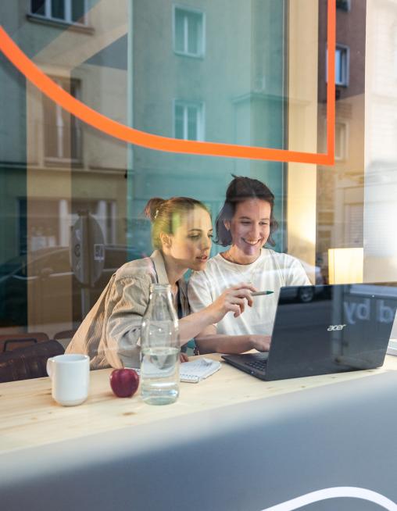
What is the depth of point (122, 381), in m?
1.34
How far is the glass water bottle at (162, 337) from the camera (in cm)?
136.9
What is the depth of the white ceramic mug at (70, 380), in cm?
125.6
